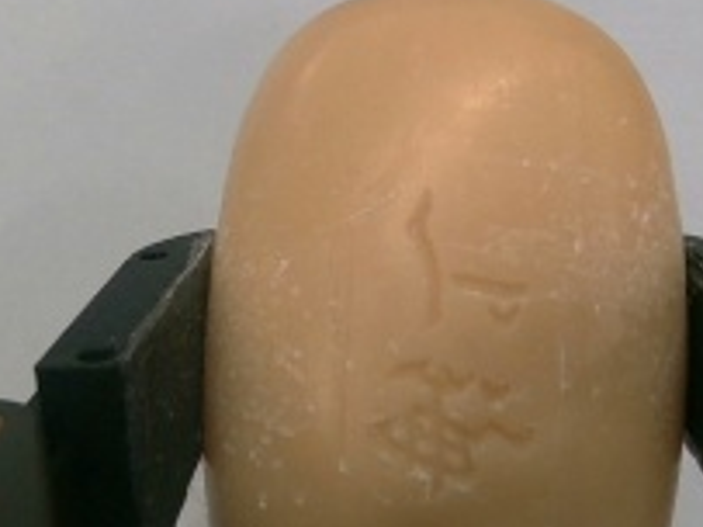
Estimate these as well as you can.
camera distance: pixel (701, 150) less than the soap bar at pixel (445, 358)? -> No.
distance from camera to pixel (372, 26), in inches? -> Approximately 3.7 inches.
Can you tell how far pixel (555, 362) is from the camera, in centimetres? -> 8.0 centimetres.
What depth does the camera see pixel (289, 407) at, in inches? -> It's 3.2 inches away.
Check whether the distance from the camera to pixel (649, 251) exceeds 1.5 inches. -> Yes.
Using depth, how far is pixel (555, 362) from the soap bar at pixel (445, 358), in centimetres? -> Looks like 1.2 centimetres.
